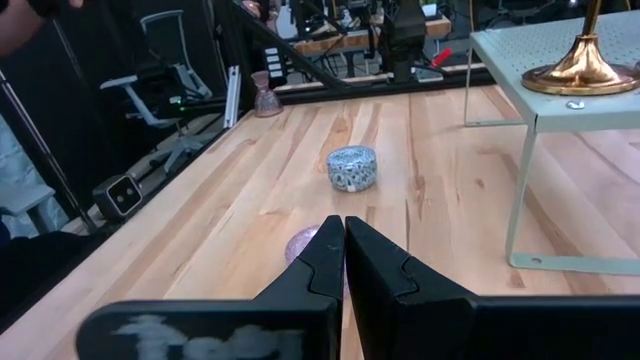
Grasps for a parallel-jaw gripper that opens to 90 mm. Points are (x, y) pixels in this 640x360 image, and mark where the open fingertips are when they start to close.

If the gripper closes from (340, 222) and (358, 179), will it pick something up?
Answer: No

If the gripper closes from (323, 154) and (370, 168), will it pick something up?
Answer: No

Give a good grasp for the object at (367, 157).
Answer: [[320, 175], [389, 177]]

